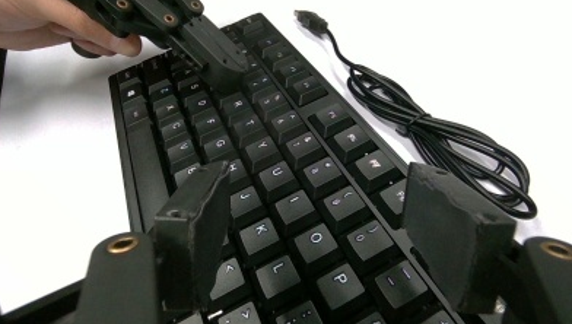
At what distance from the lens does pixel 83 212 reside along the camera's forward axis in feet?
0.585

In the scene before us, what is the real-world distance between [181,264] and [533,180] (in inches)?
6.38

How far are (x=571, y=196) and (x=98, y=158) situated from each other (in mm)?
257

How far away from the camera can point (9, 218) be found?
0.185 metres

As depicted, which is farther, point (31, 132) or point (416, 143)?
point (31, 132)

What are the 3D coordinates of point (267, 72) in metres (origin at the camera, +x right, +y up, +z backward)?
(-0.012, 0.058, -0.203)

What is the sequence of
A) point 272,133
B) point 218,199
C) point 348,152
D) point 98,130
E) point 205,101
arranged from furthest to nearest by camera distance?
point 98,130 → point 205,101 → point 272,133 → point 348,152 → point 218,199

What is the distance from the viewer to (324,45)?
0.241 metres

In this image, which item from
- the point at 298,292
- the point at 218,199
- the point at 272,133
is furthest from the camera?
the point at 272,133

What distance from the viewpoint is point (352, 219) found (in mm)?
130

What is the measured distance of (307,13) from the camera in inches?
9.99

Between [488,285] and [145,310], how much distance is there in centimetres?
6.6

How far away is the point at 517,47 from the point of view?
0.206 metres

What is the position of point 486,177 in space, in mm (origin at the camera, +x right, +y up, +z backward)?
(95, -7, -150)

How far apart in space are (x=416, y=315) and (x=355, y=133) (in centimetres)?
8.2

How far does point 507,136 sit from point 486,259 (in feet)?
0.433

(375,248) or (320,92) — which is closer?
(375,248)

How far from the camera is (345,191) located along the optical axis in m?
0.137

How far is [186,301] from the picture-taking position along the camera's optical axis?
0.235 ft

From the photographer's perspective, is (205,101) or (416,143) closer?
(416,143)

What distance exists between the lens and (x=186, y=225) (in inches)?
2.72

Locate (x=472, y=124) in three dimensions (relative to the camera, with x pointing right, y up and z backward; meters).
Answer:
(0.103, 0.021, -0.175)

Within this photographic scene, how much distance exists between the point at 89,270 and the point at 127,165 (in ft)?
0.425
